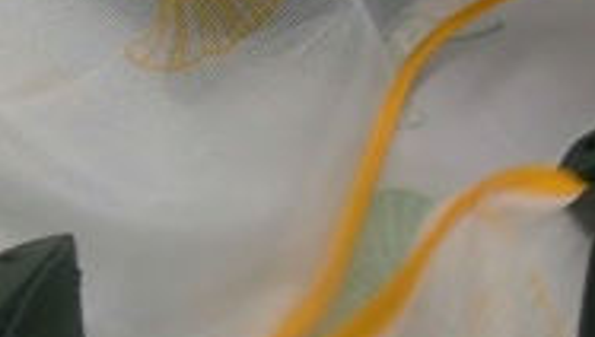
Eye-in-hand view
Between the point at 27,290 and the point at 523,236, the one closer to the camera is the point at 27,290.
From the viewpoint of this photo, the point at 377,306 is 16.1 centimeters away.
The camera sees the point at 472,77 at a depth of 20.5 centimeters.
